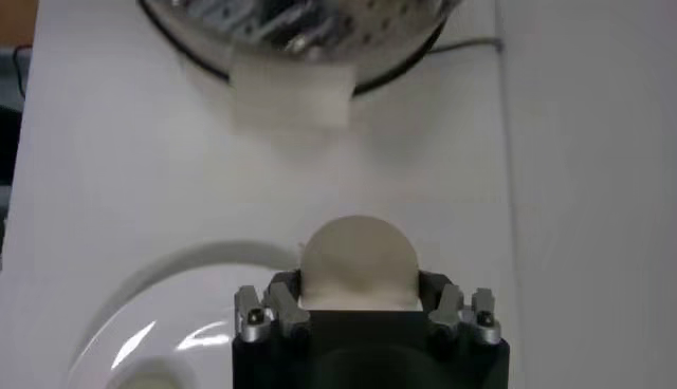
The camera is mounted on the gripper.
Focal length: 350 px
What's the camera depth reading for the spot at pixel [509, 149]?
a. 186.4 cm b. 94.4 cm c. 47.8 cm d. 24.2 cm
c. 47.8 cm
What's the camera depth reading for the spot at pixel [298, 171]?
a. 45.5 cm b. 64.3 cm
a. 45.5 cm
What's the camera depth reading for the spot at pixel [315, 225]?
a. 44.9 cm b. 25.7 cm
a. 44.9 cm
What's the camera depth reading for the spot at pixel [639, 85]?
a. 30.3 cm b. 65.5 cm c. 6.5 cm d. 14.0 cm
a. 30.3 cm
